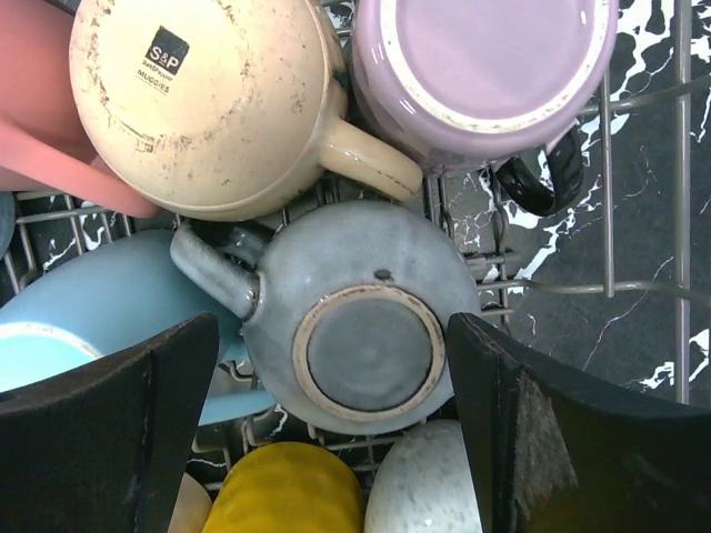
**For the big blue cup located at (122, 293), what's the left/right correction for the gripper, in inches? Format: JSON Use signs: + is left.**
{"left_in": 3.0}

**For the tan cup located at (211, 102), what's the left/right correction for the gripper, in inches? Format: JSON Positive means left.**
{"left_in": 1.4}

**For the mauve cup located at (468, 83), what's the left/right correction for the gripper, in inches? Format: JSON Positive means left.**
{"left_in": -1.7}

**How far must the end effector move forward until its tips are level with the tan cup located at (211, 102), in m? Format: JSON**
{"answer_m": 0.044}

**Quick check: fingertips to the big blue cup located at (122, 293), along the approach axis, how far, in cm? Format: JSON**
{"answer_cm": 1.4}

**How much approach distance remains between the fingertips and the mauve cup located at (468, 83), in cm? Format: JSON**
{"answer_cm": 4.7}

